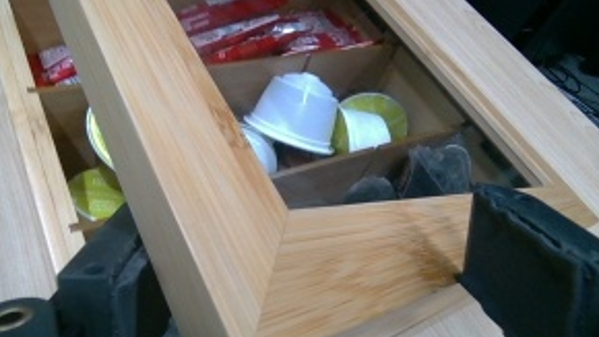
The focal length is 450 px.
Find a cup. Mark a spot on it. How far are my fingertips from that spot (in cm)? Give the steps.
Where the fingertips would meet: at (319, 208), depth ≈ 11.2 cm
Cup: at (292, 114), depth ≈ 22.8 cm
Ahead = object depth - fingertip depth = 22.8 - 11.2 = 11.6 cm
Right of the fingertips ≈ -0.5 cm
Down from the fingertips ≈ -4.0 cm
Distance = sqrt(ahead^2 + right^2 + down^2) = sqrt(11.6^2 + (-0.5)^2 + (-4.0)^2) = 12.3 cm
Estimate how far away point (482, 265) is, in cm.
9.2
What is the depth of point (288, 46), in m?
0.262
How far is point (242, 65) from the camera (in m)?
0.232
